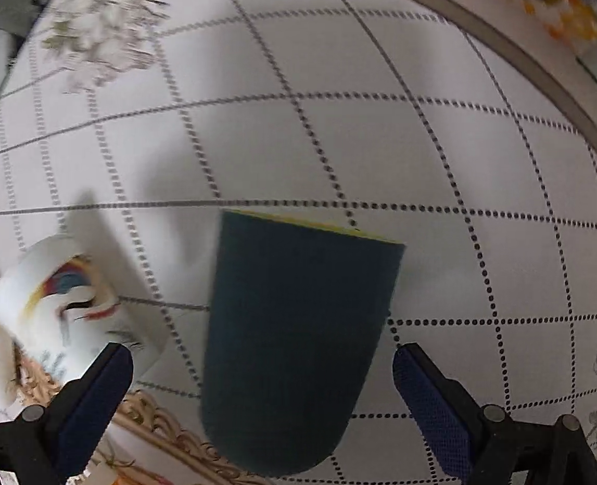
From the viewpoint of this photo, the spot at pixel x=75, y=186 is 16.6 centimetres away.
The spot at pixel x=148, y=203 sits 16.0 centimetres from the camera.
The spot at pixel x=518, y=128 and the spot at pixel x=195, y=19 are 19.6 centimetres apart.
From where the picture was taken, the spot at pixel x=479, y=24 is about 13.0 centimetres away.
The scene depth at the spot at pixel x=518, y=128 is 13.3 centimetres.
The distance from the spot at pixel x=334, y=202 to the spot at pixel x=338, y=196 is 0.3 centimetres.
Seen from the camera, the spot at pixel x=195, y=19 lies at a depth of 15.1 centimetres.
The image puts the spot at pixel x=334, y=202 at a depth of 15.0 centimetres.
